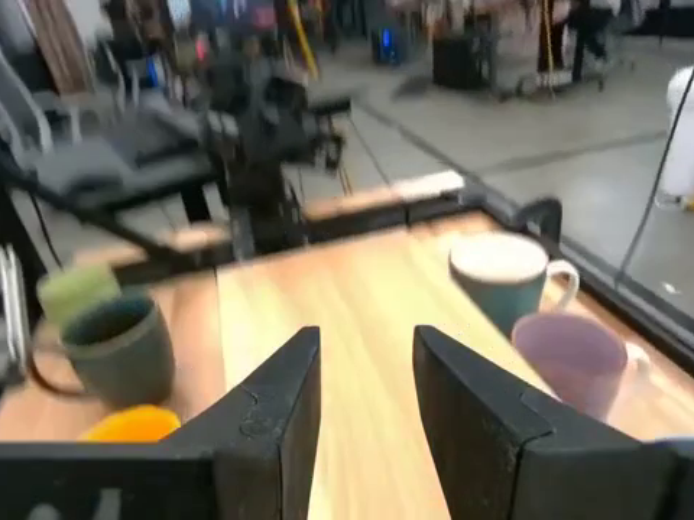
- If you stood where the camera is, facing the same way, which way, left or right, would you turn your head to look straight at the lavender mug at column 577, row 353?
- Right.
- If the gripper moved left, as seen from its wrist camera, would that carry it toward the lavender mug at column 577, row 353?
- No.
